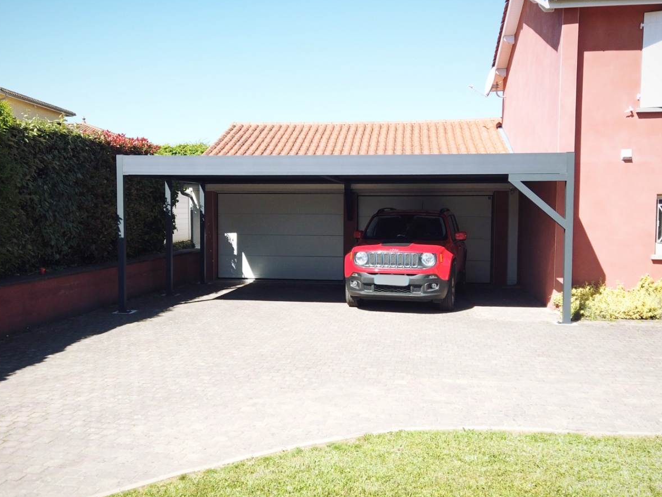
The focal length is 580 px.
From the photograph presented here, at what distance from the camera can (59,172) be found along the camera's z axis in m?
9.61

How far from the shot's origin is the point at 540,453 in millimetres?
4316

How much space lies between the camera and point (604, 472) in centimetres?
401

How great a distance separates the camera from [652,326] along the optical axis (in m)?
9.36

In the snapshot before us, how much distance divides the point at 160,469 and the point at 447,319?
6.70m

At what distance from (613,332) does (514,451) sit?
211 inches

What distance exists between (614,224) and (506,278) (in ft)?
13.9

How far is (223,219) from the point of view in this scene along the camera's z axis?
50.7ft

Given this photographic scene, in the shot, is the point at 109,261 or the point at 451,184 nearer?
the point at 109,261

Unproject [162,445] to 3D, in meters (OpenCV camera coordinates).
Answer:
(-1.31, 1.54, 4.54)

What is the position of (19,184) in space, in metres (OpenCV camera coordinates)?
(-4.53, -0.92, 8.47)

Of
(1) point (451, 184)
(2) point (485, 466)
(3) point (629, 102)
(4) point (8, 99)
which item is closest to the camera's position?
(2) point (485, 466)

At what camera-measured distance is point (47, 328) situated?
8.99 metres

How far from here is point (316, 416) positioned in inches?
205

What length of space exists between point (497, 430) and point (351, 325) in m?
4.78

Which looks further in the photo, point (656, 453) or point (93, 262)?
point (93, 262)

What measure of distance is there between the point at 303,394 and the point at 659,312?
278 inches

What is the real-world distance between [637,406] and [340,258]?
9.92m

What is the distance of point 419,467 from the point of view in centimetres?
407

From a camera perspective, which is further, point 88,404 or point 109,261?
point 109,261

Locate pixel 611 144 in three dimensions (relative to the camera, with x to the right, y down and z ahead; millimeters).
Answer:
(4995, -1844, 10394)

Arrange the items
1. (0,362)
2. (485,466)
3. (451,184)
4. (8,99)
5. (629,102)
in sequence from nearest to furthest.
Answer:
(485,466) < (0,362) < (629,102) < (451,184) < (8,99)

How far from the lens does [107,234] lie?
11110mm
